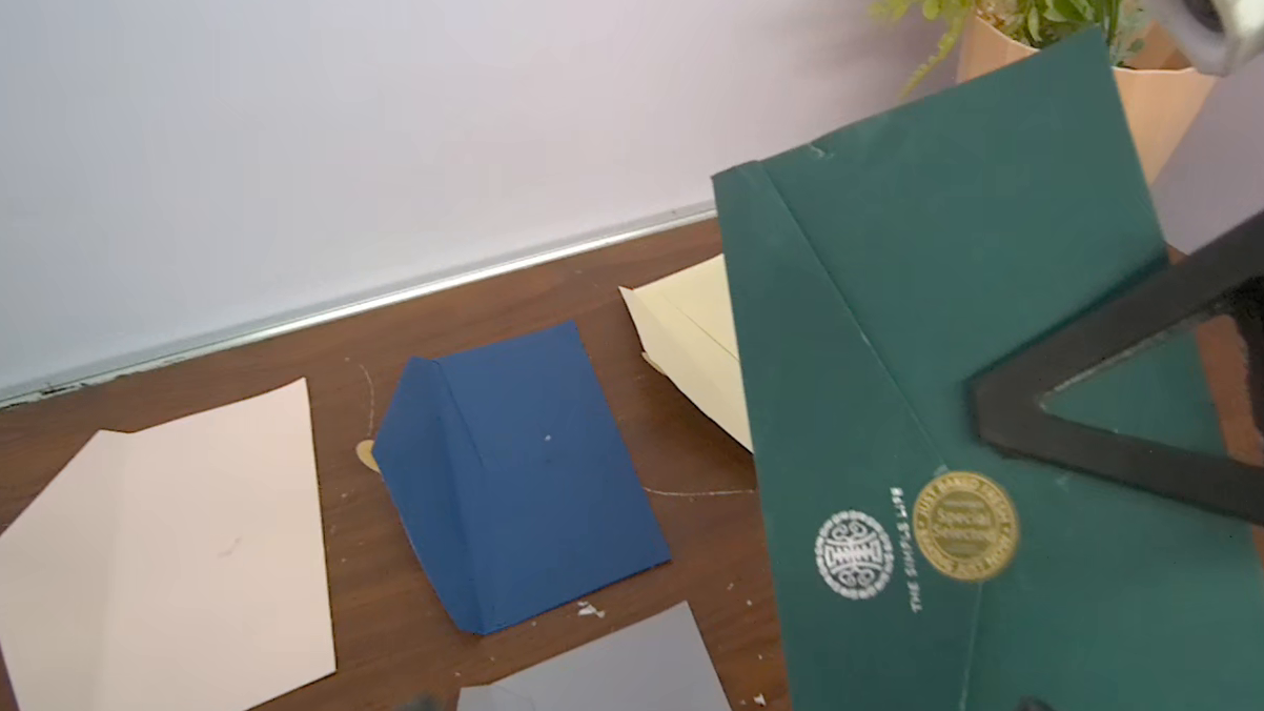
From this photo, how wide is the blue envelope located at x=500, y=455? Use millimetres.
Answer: It measures about 141 mm.
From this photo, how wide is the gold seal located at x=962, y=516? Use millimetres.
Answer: It measures about 23 mm.
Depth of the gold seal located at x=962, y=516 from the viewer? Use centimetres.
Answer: 16.9 cm, roughly.
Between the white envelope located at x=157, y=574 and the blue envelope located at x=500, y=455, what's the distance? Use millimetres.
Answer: 197 mm
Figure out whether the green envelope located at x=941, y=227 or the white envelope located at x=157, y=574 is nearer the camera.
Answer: The green envelope is nearer.
